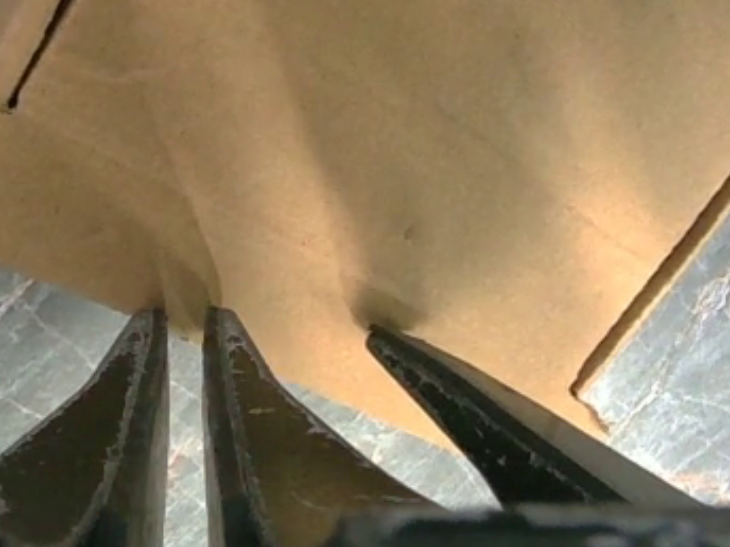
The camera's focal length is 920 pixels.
From where the picture was taken, the spot at pixel (181, 378) is about 17.4 cm away.
The real-world distance between the spot at pixel (425, 98) and the spot at pixel (678, 75) is approximately 4.7 cm.
Going straight from the spot at pixel (584, 380) to the spot at pixel (181, 378) covers 7.8 cm.
Comparing the spot at pixel (584, 380) and the spot at pixel (346, 166), the smaller distance from the camera belongs to the spot at pixel (346, 166).
The Euclidean distance from the spot at pixel (274, 442) to the spot at pixel (368, 263) measures 6.6 cm.
The distance between the lens and the spot at pixel (425, 98) is 14.5 cm.
From the lens, the spot at pixel (678, 75) is about 16.4 cm away.
